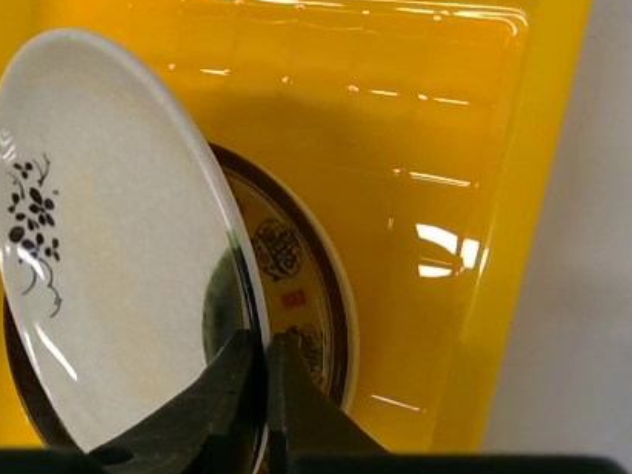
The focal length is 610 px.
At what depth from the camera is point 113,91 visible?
167mm

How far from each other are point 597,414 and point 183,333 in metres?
0.138

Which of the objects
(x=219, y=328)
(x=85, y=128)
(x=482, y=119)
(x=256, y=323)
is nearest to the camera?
(x=256, y=323)

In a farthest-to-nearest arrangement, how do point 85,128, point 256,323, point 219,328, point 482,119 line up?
1. point 482,119
2. point 85,128
3. point 219,328
4. point 256,323

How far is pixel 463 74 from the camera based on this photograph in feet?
0.695

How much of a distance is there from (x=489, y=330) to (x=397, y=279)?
6.6 centimetres

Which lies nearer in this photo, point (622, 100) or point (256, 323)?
point (256, 323)

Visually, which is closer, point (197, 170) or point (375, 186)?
point (197, 170)

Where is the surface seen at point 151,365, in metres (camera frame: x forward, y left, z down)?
(0.195, 0.055, 0.042)

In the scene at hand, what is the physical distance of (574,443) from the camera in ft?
0.666

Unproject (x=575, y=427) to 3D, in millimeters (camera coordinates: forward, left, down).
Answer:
(203, -87, 64)

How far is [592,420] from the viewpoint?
20.1cm

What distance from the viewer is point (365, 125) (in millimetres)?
223

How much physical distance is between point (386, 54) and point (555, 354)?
12.0 centimetres

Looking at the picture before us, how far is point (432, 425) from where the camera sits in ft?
0.708

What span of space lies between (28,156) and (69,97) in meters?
0.036

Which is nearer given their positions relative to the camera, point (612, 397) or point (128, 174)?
point (128, 174)

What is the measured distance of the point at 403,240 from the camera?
8.62 inches

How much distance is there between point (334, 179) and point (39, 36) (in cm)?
10.9

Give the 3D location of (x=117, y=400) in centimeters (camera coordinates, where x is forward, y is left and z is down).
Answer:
(20.7, 7.0, 5.8)

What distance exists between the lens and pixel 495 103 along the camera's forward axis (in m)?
0.208

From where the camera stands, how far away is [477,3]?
209mm

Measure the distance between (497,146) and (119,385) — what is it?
6.06 inches
